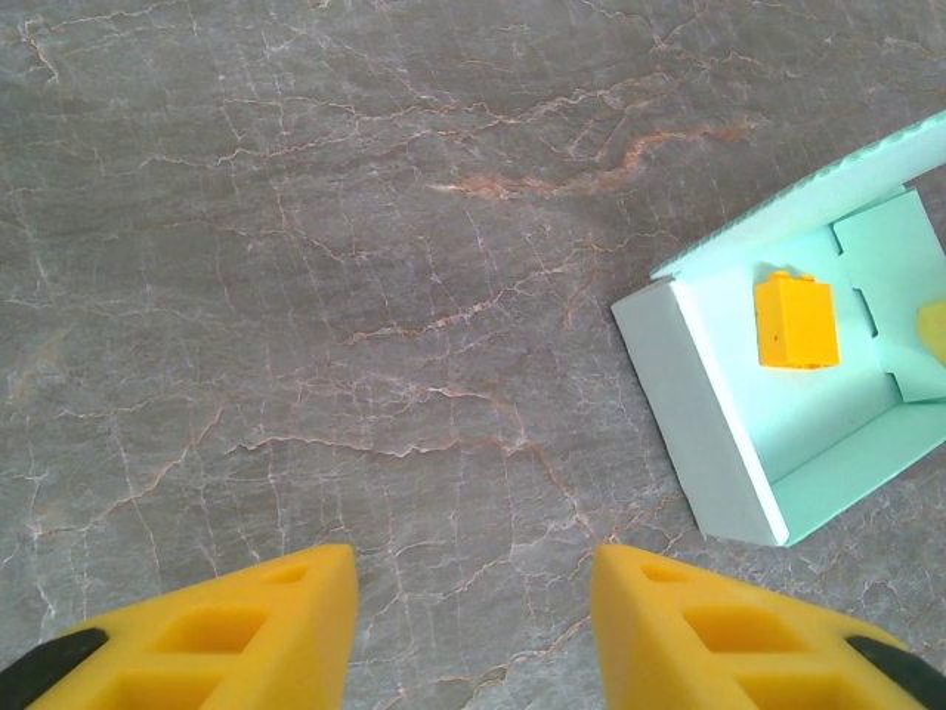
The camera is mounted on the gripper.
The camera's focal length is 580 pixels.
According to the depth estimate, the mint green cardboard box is 258 millimeters from the camera.
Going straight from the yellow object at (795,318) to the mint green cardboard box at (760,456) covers 64 millimeters.
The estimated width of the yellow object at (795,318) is 36 millimeters.
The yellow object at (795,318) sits 259 millimeters from the camera.
